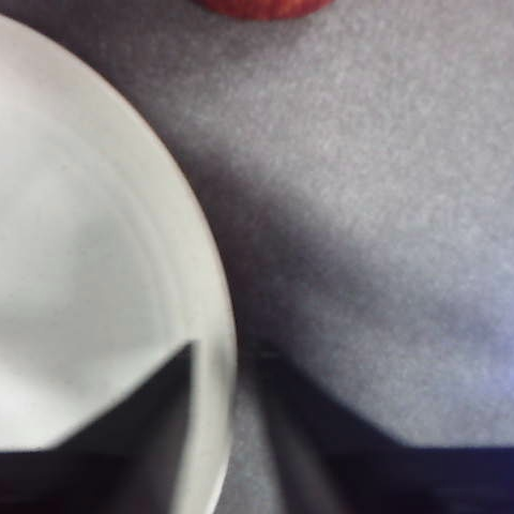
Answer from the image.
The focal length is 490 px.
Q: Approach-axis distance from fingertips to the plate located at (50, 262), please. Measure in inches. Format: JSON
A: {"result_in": 0.7}
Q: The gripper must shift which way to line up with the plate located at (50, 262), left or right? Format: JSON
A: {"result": "left"}
